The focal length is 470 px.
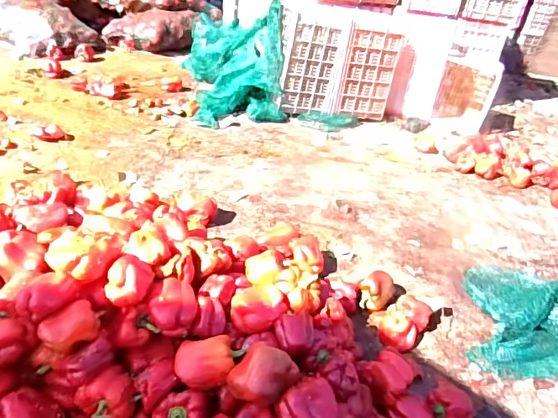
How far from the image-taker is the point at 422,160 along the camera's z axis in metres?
1.593

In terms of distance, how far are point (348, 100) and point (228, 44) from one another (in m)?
0.482

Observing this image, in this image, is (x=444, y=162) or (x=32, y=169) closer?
(x=32, y=169)

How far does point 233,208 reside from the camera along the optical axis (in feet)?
4.526

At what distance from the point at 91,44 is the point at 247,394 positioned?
5.392ft

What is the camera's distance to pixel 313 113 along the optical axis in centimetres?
174.8

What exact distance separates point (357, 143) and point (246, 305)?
3.225ft

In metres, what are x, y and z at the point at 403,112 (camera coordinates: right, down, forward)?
(0.461, -0.356, 1.744)

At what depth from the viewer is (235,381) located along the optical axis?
0.743 metres

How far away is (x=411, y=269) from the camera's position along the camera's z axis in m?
1.231

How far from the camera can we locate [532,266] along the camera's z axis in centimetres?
118.8

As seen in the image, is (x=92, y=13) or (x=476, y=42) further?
(x=92, y=13)

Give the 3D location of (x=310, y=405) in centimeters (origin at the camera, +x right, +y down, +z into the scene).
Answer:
(5.0, 30.9, 73.1)

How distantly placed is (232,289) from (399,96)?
42.68 inches

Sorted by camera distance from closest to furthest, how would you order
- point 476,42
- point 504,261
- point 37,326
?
point 37,326
point 504,261
point 476,42

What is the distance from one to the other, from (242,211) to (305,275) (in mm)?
494

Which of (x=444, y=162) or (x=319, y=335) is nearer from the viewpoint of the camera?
(x=319, y=335)

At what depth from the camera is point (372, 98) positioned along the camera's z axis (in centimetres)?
169.1

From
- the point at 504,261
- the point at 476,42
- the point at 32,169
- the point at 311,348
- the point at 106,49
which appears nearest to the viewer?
the point at 311,348

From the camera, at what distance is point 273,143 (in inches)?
65.74

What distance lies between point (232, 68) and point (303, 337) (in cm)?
123.2

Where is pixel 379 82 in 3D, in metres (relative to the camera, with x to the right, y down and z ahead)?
(0.353, -0.442, 1.646)

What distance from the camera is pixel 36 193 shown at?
1.193 m
